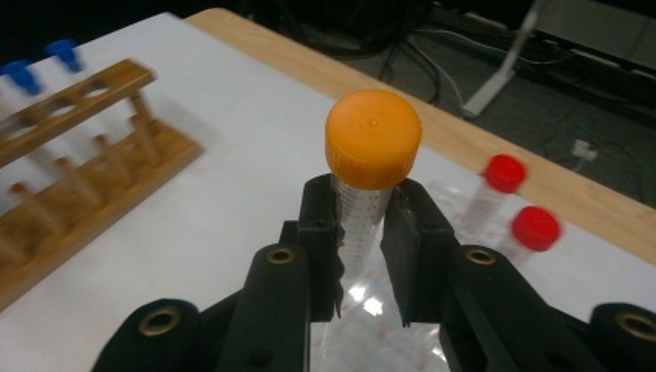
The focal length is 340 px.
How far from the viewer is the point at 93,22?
3.123ft

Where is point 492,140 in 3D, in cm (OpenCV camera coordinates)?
(20.2, -5.5, 41.1)

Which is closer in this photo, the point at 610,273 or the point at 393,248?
the point at 393,248

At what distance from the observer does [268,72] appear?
0.446m

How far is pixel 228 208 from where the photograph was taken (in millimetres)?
308

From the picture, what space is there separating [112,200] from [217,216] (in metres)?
0.090

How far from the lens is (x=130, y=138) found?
0.338 m

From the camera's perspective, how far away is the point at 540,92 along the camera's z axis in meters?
1.505

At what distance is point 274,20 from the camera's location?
1521mm

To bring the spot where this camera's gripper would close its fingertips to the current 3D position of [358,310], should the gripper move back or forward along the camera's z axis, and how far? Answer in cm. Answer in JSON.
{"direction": "forward", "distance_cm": 14.1}

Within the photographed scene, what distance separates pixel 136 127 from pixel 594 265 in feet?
1.344

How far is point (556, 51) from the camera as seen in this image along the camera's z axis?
169.0 centimetres

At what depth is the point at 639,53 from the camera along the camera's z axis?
120.9 centimetres

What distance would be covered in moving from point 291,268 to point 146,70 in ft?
0.971

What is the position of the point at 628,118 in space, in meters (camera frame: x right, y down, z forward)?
(1.275, -0.283, 1.414)

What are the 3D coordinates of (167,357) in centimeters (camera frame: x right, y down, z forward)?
(-2.3, 2.5, 4.8)

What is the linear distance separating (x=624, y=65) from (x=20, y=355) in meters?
2.231

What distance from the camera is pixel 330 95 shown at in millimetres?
452

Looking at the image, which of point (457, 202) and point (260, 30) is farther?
point (260, 30)

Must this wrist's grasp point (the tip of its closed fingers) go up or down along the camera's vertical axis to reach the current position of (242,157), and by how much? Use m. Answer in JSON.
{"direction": "up", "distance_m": 0.036}

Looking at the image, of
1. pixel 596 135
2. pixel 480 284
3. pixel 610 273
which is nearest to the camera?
pixel 480 284

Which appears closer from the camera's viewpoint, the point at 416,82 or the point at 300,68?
the point at 300,68

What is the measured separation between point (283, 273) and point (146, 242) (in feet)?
0.866

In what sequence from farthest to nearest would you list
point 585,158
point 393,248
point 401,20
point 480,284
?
point 401,20 → point 585,158 → point 393,248 → point 480,284

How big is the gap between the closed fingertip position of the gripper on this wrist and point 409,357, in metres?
0.159

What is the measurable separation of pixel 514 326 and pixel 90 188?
30.7cm

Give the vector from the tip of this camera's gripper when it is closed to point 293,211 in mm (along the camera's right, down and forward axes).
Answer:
(-40, 17, 196)
